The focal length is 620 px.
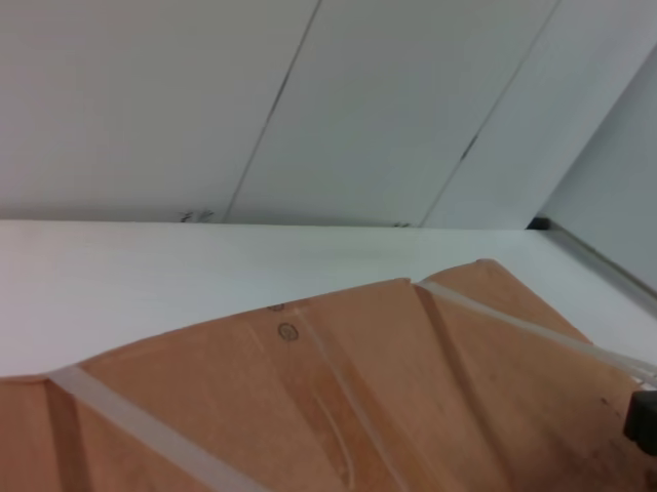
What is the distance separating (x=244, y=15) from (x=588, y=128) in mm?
803

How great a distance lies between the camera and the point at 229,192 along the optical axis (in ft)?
2.555

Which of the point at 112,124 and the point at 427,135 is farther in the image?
the point at 427,135

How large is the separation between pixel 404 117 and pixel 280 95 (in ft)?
0.698

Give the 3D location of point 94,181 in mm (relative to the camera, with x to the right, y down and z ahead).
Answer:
(-238, -70, 660)

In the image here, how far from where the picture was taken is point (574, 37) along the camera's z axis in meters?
0.960

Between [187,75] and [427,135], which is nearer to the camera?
[187,75]

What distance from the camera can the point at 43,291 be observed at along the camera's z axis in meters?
0.547

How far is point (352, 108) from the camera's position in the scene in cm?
79.8

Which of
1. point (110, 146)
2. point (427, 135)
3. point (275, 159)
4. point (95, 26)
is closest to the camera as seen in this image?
point (95, 26)

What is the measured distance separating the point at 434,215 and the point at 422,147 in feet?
0.579

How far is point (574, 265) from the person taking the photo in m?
1.249

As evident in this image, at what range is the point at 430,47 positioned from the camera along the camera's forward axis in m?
0.801

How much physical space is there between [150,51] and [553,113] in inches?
28.80

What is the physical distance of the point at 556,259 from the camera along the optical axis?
123.6 cm

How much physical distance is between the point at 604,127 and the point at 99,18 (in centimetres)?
102.3

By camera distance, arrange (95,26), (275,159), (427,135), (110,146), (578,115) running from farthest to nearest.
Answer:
(578,115), (427,135), (275,159), (110,146), (95,26)

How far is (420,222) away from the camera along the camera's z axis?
1.062 m

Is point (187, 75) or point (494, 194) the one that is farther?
point (494, 194)

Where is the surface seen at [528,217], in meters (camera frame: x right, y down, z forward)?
(0.423, -0.064, 1.286)

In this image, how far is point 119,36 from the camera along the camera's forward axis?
576 mm

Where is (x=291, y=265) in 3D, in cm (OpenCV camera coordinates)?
(-3.8, 2.1, 77.1)

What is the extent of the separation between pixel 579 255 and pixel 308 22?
0.884m
